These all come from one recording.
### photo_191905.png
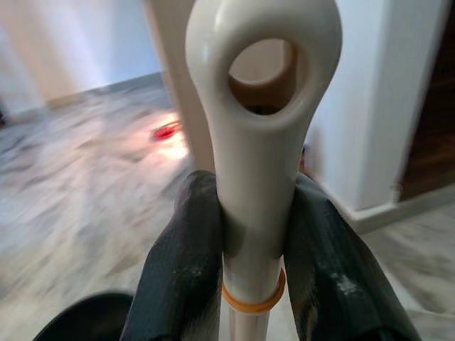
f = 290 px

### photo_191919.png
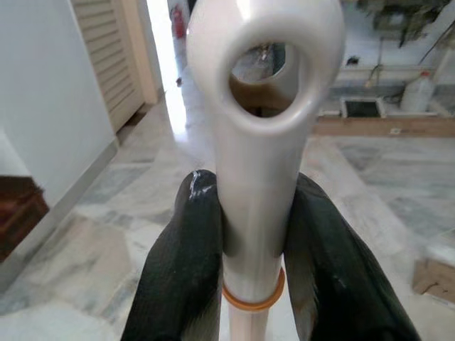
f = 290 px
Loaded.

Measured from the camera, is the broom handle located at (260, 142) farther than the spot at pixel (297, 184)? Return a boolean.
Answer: false
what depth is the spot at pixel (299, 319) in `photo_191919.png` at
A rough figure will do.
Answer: 0.07 m
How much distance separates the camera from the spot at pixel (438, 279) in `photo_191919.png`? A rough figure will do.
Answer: 0.85 m
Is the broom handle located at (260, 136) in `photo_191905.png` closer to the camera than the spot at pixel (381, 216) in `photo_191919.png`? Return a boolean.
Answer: true
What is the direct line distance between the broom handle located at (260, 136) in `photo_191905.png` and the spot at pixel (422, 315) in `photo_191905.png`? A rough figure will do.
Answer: 0.93 m
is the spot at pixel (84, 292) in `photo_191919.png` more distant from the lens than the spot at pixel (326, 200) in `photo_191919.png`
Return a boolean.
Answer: true
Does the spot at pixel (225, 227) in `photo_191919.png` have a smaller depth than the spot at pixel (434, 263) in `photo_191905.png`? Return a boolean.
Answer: true
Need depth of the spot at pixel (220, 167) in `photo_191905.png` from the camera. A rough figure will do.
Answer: 0.07 m
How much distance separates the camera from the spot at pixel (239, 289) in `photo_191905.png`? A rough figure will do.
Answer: 0.10 m
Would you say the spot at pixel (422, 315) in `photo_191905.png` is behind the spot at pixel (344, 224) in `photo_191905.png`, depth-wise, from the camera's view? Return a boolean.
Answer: true
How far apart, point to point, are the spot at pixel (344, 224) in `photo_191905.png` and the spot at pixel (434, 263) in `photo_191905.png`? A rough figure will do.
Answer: 0.97 m
